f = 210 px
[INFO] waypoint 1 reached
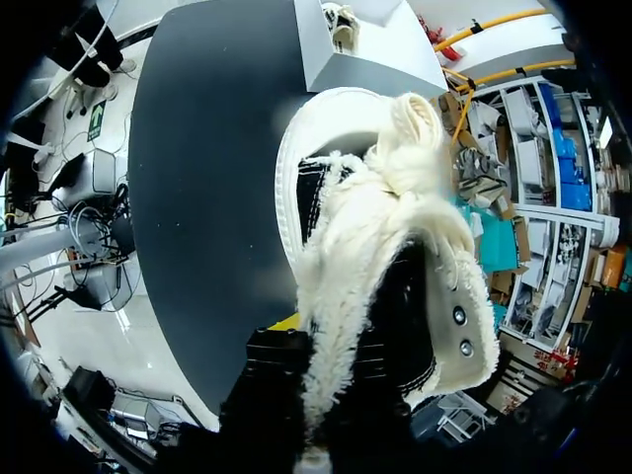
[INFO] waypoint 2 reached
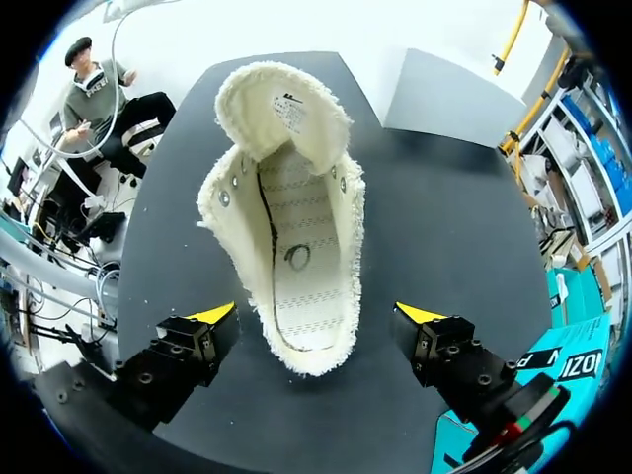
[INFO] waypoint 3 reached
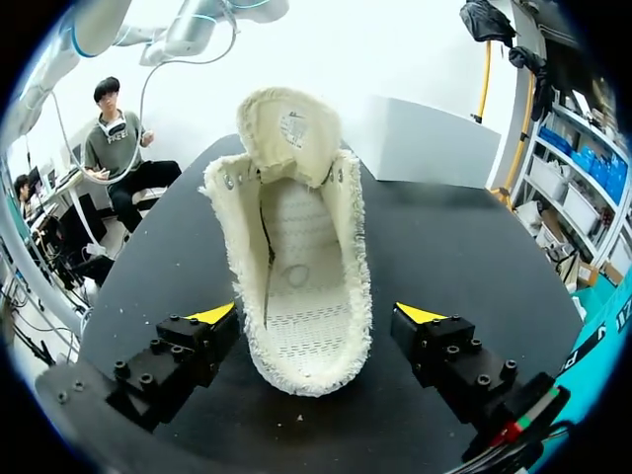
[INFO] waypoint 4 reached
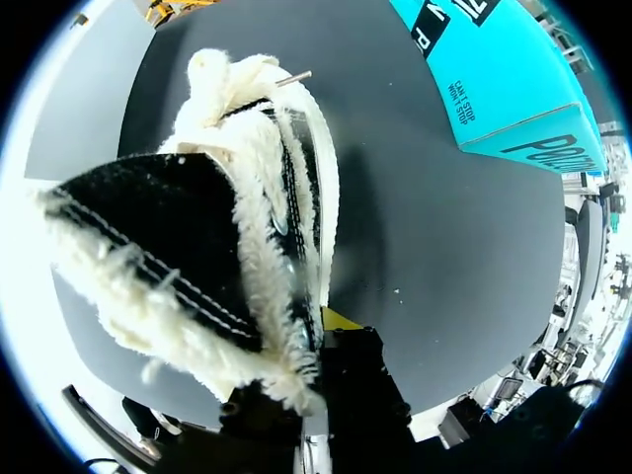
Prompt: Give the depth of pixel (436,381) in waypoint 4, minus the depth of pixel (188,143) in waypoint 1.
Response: -9.9 centimetres

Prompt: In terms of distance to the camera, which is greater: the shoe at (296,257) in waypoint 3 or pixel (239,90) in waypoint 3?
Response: pixel (239,90) in waypoint 3

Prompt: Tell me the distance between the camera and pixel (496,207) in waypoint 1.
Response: 134.8 centimetres

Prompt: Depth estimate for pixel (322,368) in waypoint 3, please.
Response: 10.7 centimetres

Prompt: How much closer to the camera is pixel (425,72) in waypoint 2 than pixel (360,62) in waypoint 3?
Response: 86.5 centimetres

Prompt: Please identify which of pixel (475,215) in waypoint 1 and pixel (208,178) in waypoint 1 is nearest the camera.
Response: pixel (208,178) in waypoint 1

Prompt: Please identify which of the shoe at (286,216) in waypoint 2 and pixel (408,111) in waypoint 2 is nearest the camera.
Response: the shoe at (286,216) in waypoint 2

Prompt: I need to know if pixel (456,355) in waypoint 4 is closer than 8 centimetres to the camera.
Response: no

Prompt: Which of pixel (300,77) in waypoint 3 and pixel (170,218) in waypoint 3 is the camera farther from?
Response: pixel (300,77) in waypoint 3

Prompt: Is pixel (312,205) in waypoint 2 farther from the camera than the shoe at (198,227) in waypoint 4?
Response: yes

